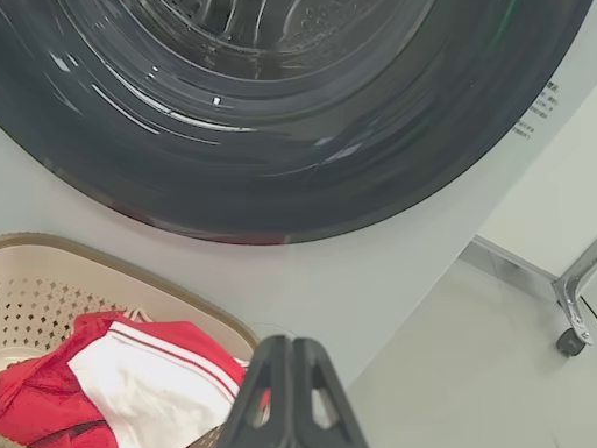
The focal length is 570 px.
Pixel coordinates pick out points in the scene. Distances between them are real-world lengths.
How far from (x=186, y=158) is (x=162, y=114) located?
0.118 feet

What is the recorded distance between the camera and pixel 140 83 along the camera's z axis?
42.2 centimetres

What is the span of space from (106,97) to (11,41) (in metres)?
0.070

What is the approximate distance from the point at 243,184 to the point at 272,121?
0.050 m

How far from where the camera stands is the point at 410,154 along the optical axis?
403 millimetres

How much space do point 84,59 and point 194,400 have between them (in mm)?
258

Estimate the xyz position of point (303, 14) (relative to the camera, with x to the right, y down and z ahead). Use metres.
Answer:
(0.003, -0.154, 0.443)

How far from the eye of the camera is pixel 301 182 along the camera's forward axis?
1.390ft

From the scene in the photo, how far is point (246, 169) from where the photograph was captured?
43.1cm

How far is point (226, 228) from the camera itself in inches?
17.19

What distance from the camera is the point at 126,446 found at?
40.3 centimetres

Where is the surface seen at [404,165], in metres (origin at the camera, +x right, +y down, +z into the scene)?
(0.073, -0.039, 0.404)

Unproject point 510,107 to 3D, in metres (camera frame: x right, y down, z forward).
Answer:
(0.134, -0.073, 0.375)

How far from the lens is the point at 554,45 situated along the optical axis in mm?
359

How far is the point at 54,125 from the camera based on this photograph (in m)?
0.414

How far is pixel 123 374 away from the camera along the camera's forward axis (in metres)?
0.408
